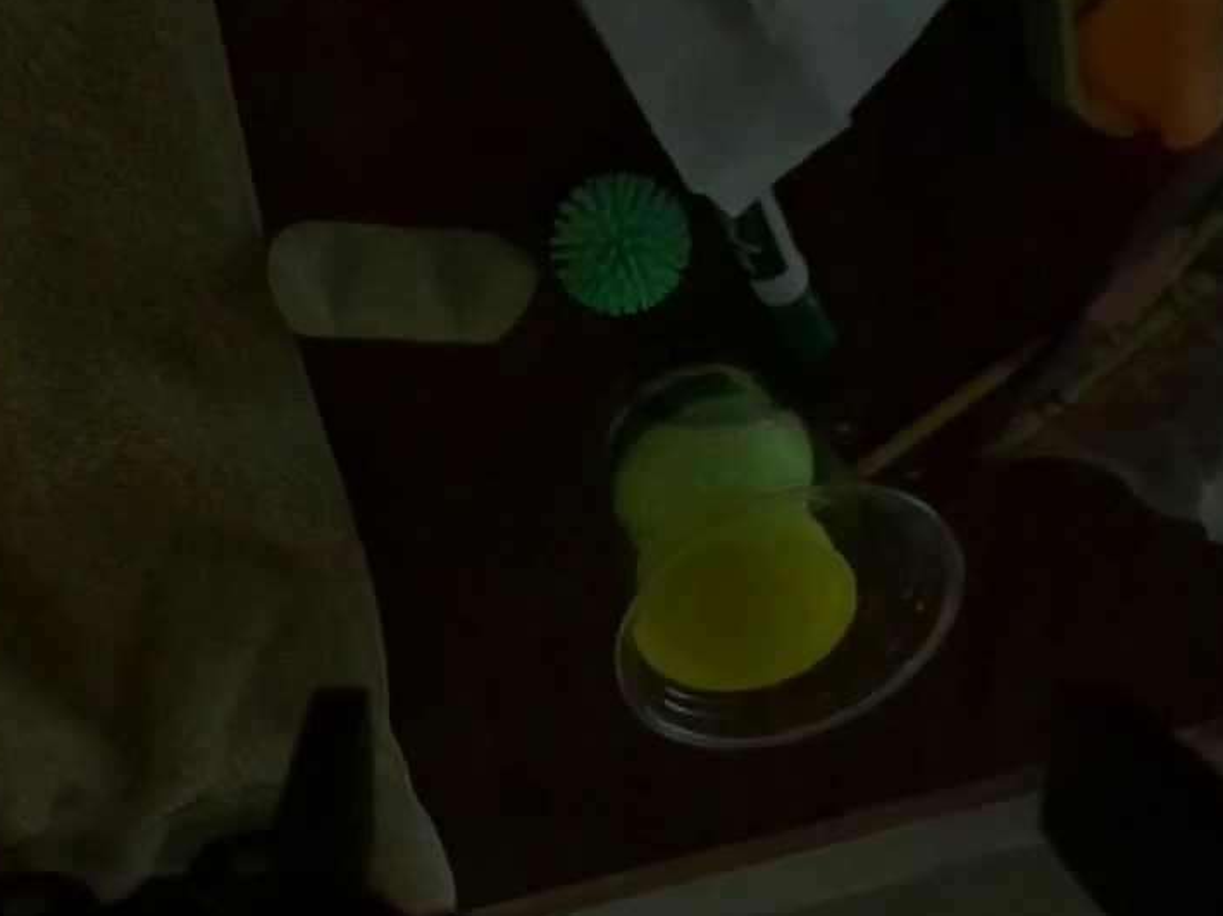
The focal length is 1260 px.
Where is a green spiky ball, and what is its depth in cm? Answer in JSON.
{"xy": [620, 241], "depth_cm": 34.4}
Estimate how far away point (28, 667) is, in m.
0.425
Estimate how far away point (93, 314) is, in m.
0.347
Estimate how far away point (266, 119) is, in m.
0.327
